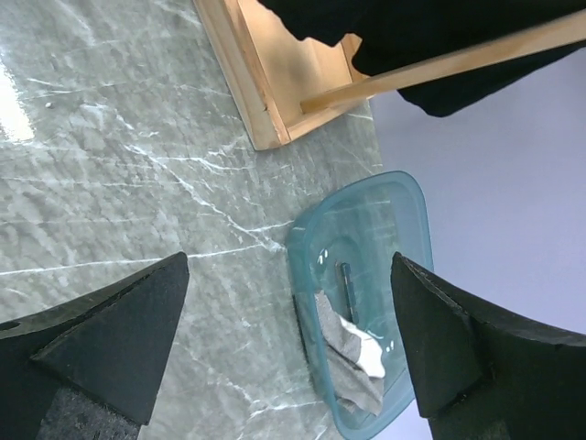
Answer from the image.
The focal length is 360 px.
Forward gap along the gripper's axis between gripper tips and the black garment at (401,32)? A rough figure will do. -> 30cm
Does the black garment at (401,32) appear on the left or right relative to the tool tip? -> Right
